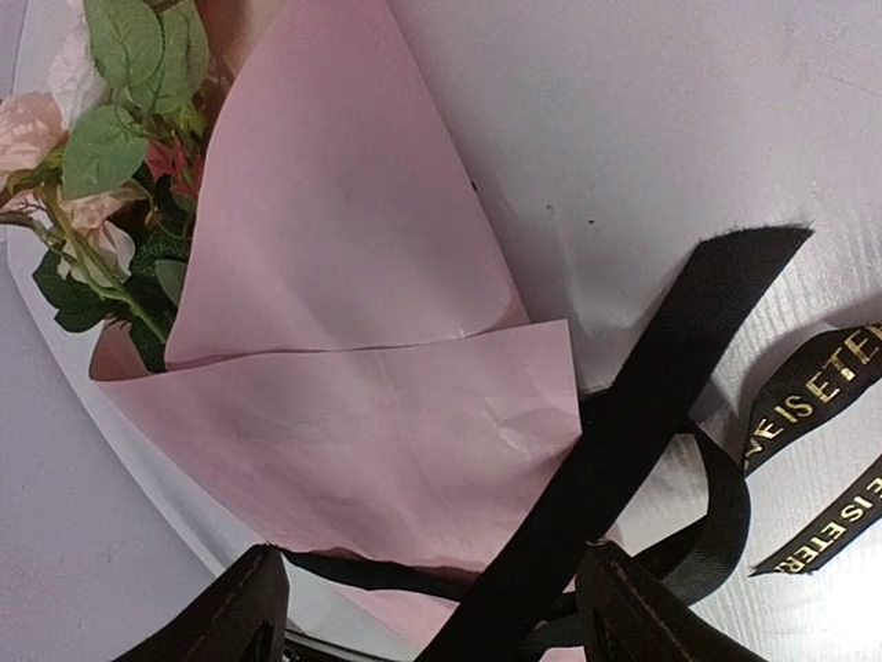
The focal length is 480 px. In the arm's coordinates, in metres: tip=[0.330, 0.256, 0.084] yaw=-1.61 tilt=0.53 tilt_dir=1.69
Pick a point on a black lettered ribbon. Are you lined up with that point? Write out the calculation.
Black lettered ribbon: pixel (620, 455)
Going straight down, the gripper lands at: (520, 443)
Gap right in the picture ≈ 0.027 m
Gap up in the picture ≈ -0.006 m
Picture right, in the arm's axes = (cos(yaw), sin(yaw)) = (cos(-1.61), sin(-1.61)) = (-0.039, -0.999)
Picture up, in the arm's axes = (-sin(yaw), cos(yaw)) = (0.999, -0.039)
Move = gap right × picture right + gap up × picture up = 0.027 × (-0.039, -0.999) + (-0.006) × (0.999, -0.039) = (-0.007, -0.027) m
Target = tip + move = (0.330, 0.256) + (-0.007, -0.027) = (0.323, 0.229) m
Distance to move = √((-0.007)² + (-0.027)²) = 0.028 m
Lined up (within 0.02 m)? 0.028 ≥ 0.02, so no
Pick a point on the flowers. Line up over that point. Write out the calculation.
Flowers: pixel (109, 152)
Going straight down, the gripper lands at: (520, 443)
Gap right in the picture ≈ -0.162 m
Gap up in the picture ≈ 0.077 m
Picture right, in the arm's axes = (cos(yaw), sin(yaw)) = (cos(-1.61), sin(-1.61)) = (-0.039, -0.999)
Picture up, in the arm's axes = (-sin(yaw), cos(yaw)) = (0.999, -0.039)
Move = gap right × picture right + gap up × picture up = -0.162 × (-0.039, -0.999) + 0.077 × (0.999, -0.039) = (0.083, 0.159) m
Target = tip + move = (0.330, 0.256) + (0.083, 0.159) = (0.413, 0.415) m
Distance to move = √(0.083² + 0.159²) = 0.179 m
Lined up to begin with (within 0.02 m)? 0.179 ≥ 0.02, so no
